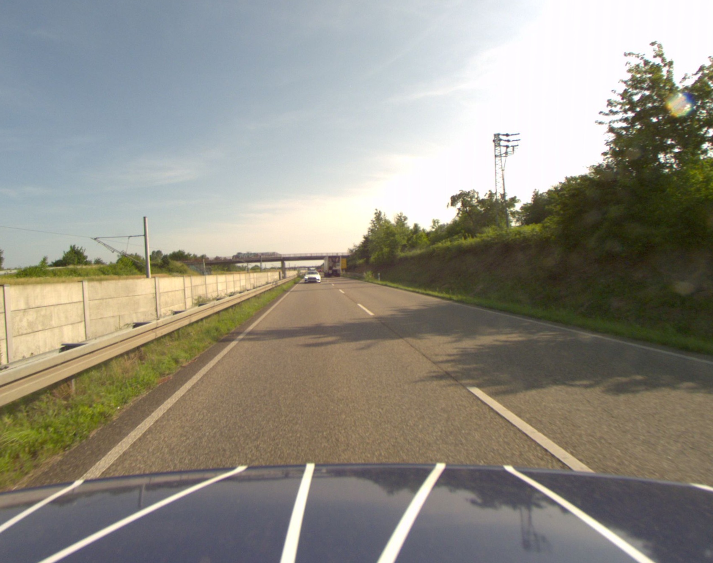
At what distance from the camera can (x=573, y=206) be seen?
16.6 meters

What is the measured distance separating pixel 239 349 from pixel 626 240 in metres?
13.8

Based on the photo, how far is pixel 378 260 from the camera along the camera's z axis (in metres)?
63.1

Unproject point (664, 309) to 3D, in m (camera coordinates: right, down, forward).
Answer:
(7.83, 0.71, 11.10)

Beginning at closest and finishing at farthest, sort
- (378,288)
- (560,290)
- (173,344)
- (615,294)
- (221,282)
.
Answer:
(173,344) → (615,294) → (560,290) → (378,288) → (221,282)

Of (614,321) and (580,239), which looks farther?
(580,239)

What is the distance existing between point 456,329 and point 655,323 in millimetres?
4566

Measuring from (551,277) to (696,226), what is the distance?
559 centimetres

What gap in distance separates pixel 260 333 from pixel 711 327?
1042cm

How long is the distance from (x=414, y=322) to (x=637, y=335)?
504 centimetres

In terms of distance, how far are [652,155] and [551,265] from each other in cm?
606

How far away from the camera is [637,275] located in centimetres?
1344

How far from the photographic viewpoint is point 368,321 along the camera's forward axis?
39.4 ft

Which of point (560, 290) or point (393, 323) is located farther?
point (560, 290)

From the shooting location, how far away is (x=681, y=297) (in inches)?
435

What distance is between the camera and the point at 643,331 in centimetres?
1082

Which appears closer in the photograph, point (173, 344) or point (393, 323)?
point (173, 344)

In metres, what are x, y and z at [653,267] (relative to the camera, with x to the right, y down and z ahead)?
(9.09, -0.47, 13.24)

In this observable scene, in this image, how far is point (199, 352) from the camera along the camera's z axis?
7.32 m

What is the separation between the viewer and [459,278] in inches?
1079

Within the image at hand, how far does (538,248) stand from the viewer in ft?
71.5

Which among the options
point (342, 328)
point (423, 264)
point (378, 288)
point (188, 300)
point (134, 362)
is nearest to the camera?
point (134, 362)

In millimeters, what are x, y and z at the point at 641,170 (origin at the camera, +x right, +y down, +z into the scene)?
(9317, -3718, 14040)
